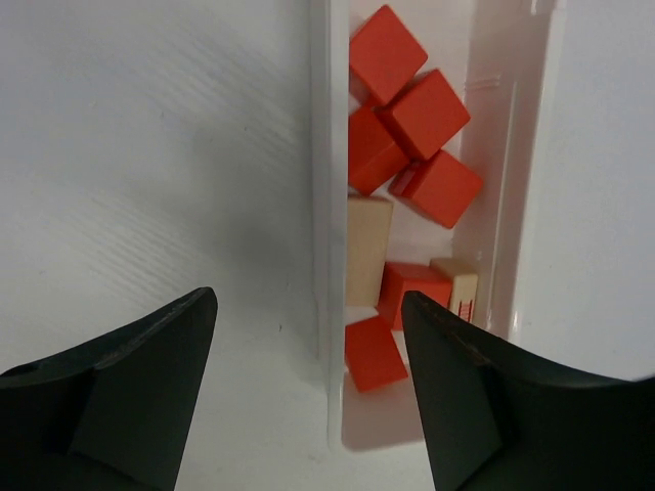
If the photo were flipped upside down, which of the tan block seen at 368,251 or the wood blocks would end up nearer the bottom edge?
the wood blocks

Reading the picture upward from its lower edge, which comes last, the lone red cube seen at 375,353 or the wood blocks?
the wood blocks

